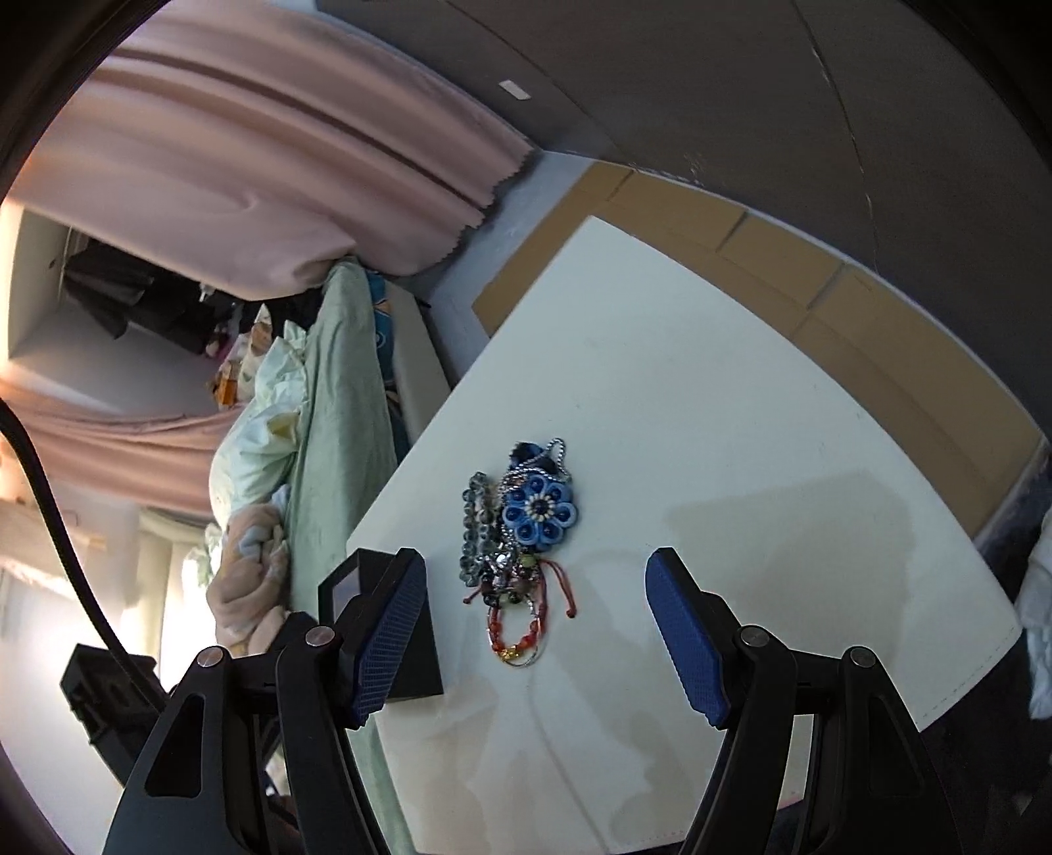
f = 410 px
Q: What would you say the width of the flower near <538, 515> is?
A: My estimate is 0.039 meters.
Q: Where along the depth axis is the flower near <538, 515>, counting from the camera?
A: Roughly 0.212 meters from the viewpoint.
